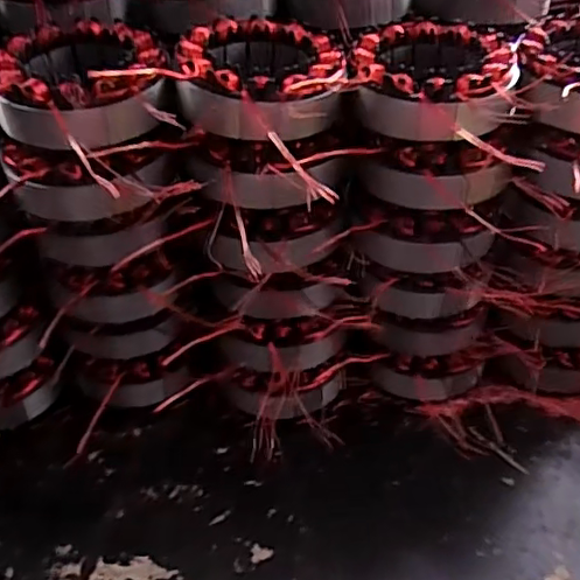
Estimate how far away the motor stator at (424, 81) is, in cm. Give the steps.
Endpoints: (350, 79), (518, 79)
True span ≈ 8.8 cm
Apparent span = 518 − 350 = 168 px
Focal length ≈ 680 px
Depth = focal length × true span / apparent span = 680 × 8.8 / 168 = 35.6 cm
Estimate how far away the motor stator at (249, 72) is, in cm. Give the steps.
Endpoints: (175, 67), (346, 67)
True span ≈ 8.7 cm
Apparent span = 346 − 175 = 171 px
Depth = focal length × true span / apparent span = 680 × 8.7 / 171 = 34.6 cm
